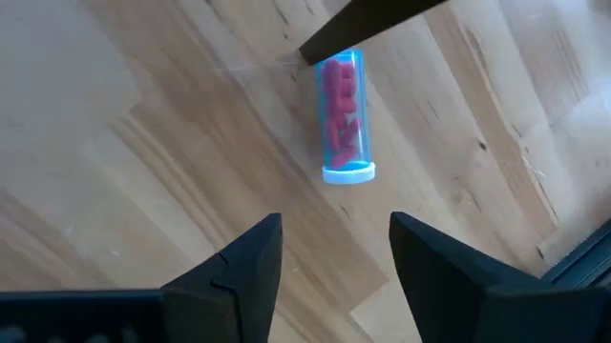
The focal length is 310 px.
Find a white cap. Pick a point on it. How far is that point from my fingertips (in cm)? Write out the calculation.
Where the fingertips would meet: pixel (341, 225), depth ≈ 10.9 cm
White cap: pixel (355, 176), depth ≈ 15.6 cm
Forward = object depth - fingertip depth = 15.6 - 10.9 = 4.7 cm
Right of the fingertips ≈ 1.2 cm
Down from the fingertips ≈ -1.6 cm
Straight-line distance = √(forward² + right² + down²) = √(4.7² + 1.2² + (-1.6)²) = 5.1 cm
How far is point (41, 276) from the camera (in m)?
0.145
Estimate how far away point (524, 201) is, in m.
0.205
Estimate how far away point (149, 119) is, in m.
0.142
